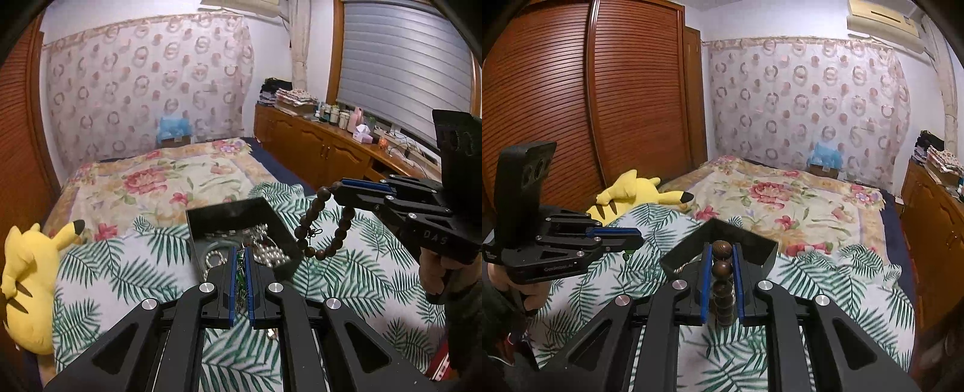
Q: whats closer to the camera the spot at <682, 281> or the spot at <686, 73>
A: The spot at <682, 281>.
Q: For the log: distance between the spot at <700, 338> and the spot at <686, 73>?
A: 1.49 m.
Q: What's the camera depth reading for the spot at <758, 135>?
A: 2.02 m.
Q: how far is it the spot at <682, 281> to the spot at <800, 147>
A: 2.05 m.
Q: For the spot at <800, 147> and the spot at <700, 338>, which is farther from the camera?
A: The spot at <800, 147>.
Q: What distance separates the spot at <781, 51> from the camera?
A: 1.38 m.
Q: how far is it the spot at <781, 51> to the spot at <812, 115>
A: 0.79 m.
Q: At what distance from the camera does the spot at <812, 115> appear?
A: 1.60 m.
